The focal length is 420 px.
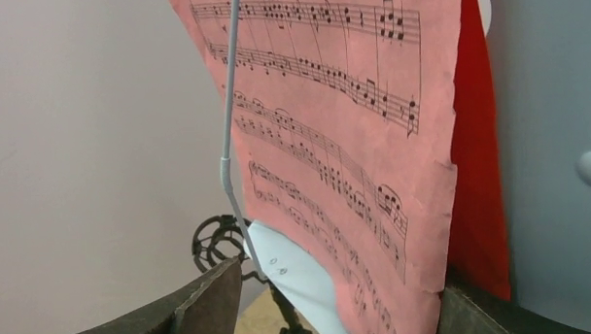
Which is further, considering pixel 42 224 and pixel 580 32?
pixel 42 224

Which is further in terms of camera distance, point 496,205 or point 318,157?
point 318,157

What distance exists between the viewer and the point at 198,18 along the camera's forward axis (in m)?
0.228

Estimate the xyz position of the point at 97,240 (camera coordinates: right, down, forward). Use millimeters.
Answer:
(-274, 102, 611)

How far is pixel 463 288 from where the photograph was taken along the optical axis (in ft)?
0.332

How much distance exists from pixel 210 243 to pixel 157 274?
172 mm

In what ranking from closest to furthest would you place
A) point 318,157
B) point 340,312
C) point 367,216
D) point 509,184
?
1. point 509,184
2. point 367,216
3. point 318,157
4. point 340,312

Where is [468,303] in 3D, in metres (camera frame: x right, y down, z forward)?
(0.039, 0.031, 0.092)

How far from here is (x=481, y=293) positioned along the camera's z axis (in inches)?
3.87

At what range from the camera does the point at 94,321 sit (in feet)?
2.078

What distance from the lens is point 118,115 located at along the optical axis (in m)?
0.592

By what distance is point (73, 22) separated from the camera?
53.1 centimetres

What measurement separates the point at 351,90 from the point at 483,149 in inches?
1.78

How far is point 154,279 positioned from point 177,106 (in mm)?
273

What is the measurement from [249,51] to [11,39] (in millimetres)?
429

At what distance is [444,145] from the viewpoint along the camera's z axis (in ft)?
0.294

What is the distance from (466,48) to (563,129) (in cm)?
2.6

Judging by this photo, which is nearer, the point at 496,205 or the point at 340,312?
the point at 496,205

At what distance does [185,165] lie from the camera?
26.68 inches

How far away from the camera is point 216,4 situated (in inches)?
7.94

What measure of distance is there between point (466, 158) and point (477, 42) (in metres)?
0.029

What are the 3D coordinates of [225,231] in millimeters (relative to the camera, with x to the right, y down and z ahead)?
(-93, 88, 584)

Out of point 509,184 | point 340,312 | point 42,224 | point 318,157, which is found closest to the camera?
point 509,184
